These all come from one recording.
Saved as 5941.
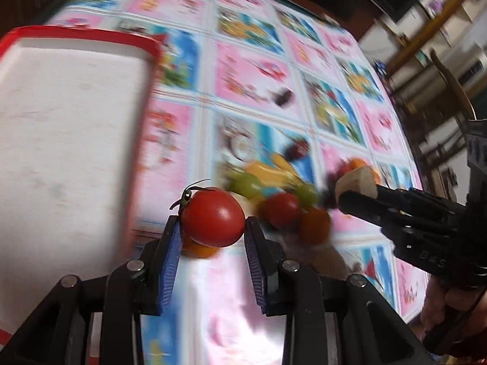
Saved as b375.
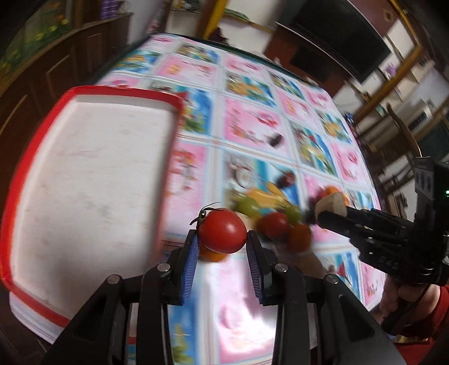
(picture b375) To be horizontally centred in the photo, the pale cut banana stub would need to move left.
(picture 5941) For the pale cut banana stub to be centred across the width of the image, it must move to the left.
